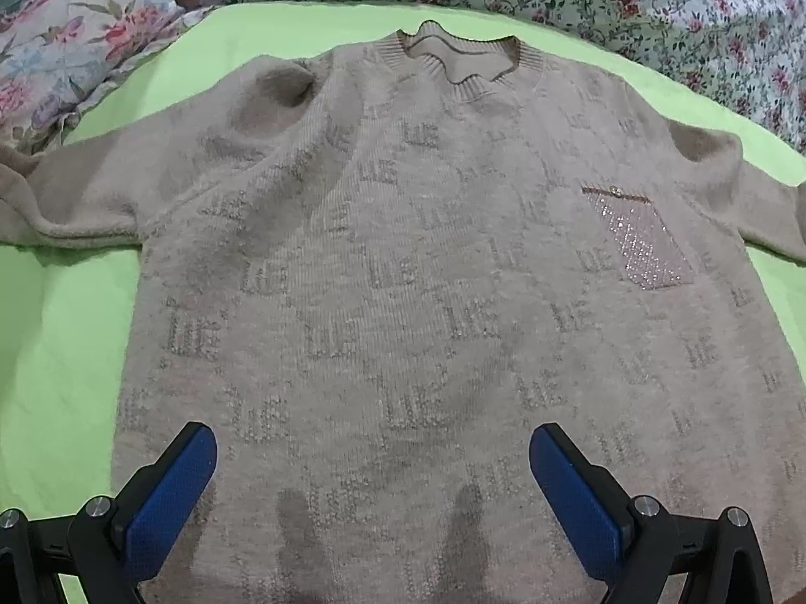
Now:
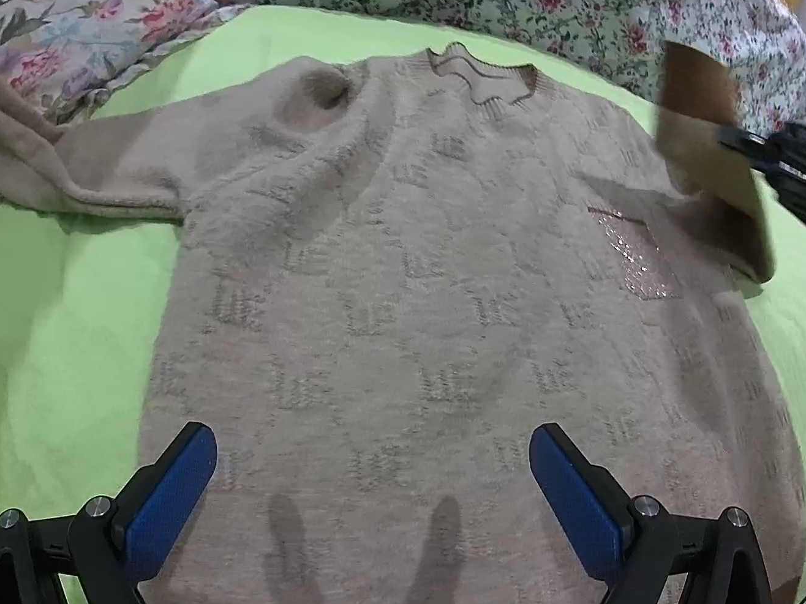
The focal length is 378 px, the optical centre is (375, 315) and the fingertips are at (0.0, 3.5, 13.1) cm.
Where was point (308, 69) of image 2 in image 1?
[266, 69]
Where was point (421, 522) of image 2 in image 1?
[385, 558]
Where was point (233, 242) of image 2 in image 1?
[186, 269]
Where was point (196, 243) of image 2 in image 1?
[152, 272]
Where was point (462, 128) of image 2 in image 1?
[437, 113]
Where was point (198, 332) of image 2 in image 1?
[155, 367]
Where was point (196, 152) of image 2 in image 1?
[160, 170]
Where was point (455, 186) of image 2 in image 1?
[429, 179]
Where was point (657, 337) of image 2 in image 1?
[664, 333]
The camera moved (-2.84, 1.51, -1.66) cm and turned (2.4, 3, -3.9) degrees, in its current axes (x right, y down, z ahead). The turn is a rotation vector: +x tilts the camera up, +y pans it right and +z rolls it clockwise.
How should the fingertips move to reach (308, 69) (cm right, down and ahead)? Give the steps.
In image 1: (266, 69)
Lens distortion: too large to triangulate
Depth by eye ≈ 25.2 cm
Right of the camera ≈ -5.3 cm
Down from the camera ≈ -19.6 cm
Offset = (right, down, depth) − fingertips = (-5.3, -19.6, 25.2) − (0.0, 3.5, 13.1) = (-5.3, -23.1, 12.1) cm
Is that point where the fingertips would close? no
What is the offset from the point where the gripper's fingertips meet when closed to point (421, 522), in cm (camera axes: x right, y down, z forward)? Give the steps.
In image 1: (385, 558)
Lens distortion: too large to triangulate
Depth by eye ≈ 14.0 cm
Right of the camera ≈ 1.9 cm
Down from the camera ≈ 8.7 cm
Offset = (right, down, depth) − fingertips = (1.9, 8.7, 14.0) − (0.0, 3.5, 13.1) = (1.9, 5.2, 0.9) cm
Is that point where the fingertips would close? no
